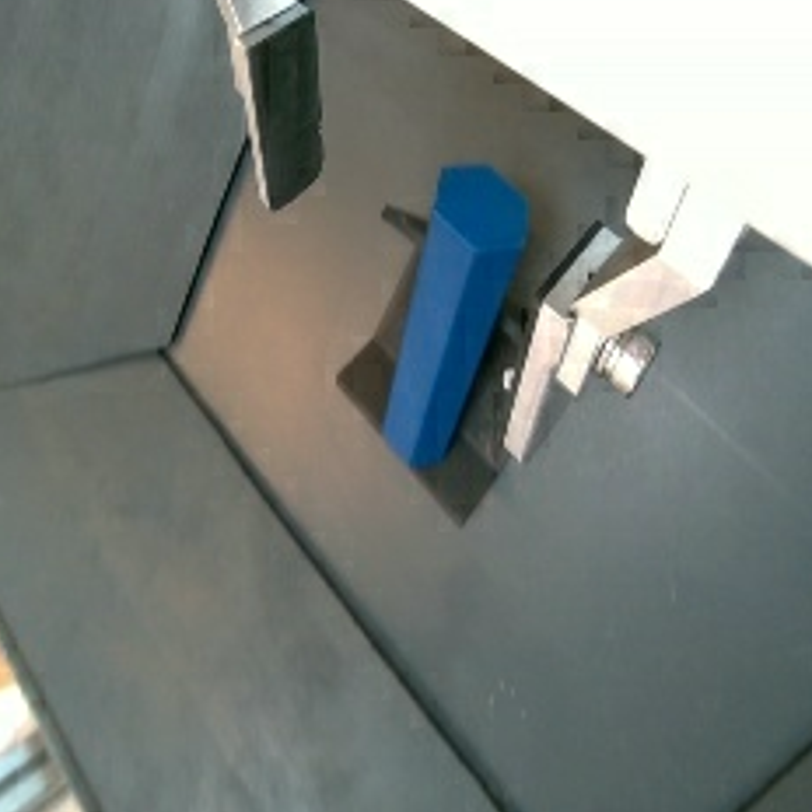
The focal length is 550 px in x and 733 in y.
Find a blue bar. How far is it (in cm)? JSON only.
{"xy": [481, 229], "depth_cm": 25.5}
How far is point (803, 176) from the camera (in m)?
0.064
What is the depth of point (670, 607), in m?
0.338
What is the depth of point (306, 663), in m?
0.425
